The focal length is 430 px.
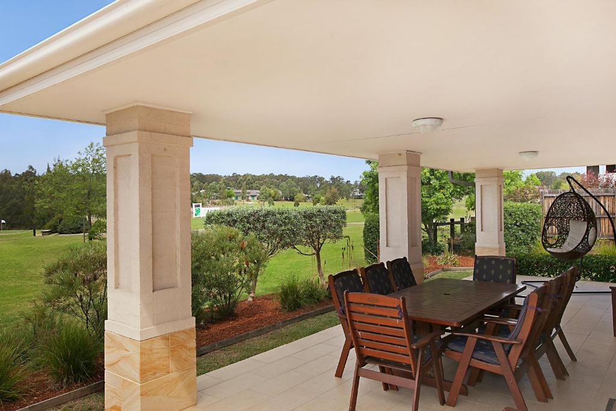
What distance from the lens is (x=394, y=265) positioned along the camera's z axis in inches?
204

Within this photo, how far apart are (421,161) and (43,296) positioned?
6.12m

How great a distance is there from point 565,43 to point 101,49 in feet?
7.66

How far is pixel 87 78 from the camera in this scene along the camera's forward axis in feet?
8.24

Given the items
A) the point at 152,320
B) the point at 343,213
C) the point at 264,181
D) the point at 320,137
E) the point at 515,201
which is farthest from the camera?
the point at 515,201

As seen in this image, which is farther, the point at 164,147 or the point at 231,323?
the point at 231,323

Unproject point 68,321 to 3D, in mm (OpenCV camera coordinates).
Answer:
(-2602, 1254, 4637)

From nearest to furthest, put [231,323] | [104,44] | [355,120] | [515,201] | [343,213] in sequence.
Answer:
[104,44] → [355,120] → [231,323] → [343,213] → [515,201]

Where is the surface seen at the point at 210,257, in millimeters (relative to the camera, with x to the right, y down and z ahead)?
(-1389, 740, 6109)

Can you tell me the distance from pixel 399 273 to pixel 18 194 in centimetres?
569

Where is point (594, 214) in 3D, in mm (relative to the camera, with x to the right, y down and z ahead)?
(5325, 168, 7953)

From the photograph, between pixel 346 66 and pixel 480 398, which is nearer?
pixel 346 66

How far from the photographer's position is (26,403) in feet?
11.6

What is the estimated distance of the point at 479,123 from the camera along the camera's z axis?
424cm

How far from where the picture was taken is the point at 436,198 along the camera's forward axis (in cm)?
1303

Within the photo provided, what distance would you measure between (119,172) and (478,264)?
14.8 feet

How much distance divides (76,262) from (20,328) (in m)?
0.86

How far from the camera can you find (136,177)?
3230 mm

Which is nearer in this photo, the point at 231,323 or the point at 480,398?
the point at 480,398

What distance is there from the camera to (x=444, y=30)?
1.92 meters

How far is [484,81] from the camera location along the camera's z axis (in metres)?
2.76

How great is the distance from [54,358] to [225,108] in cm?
273

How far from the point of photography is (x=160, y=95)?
9.80 ft
